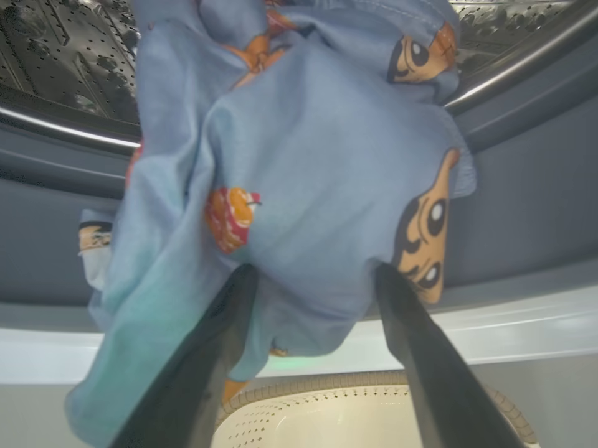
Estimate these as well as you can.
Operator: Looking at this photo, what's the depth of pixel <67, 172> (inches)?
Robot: About 5.5 in.
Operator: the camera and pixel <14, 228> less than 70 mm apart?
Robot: no
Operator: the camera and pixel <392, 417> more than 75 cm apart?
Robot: no
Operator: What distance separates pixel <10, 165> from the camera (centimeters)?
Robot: It's about 12.6 cm away.
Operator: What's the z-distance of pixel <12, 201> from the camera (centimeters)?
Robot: Roughly 12.4 cm from the viewpoint.
